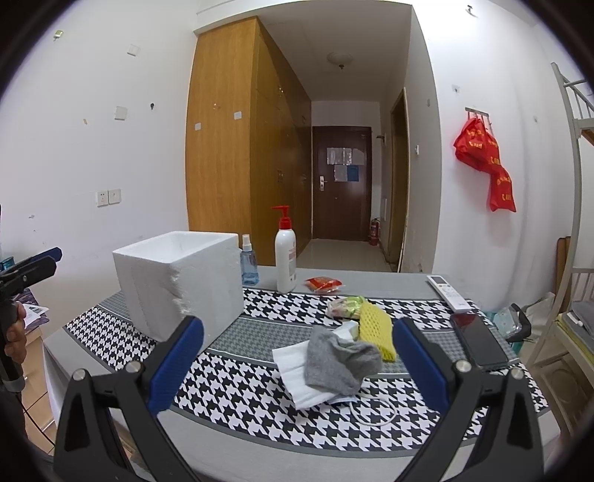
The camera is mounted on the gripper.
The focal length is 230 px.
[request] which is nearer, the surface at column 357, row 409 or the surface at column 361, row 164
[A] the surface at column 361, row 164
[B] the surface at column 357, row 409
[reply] B
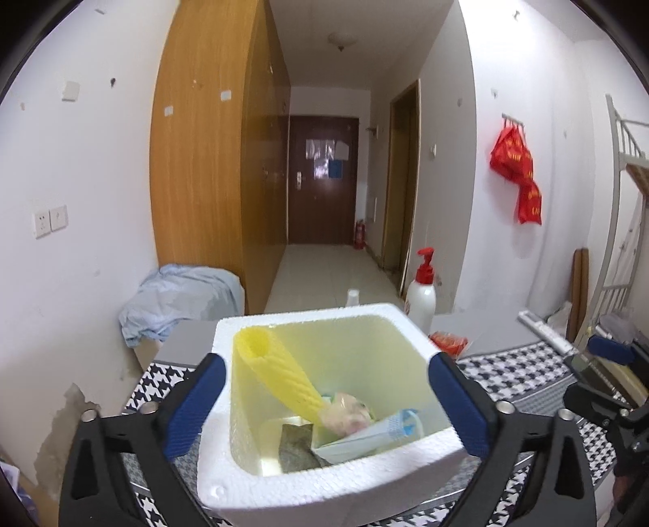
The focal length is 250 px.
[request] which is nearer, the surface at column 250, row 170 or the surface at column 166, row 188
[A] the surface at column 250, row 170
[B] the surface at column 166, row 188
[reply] B
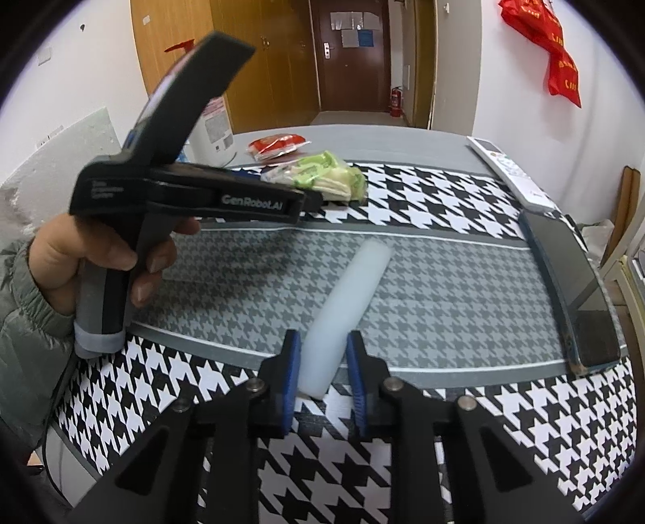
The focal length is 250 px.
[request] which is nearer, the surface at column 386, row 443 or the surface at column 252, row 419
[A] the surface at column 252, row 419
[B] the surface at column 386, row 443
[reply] A
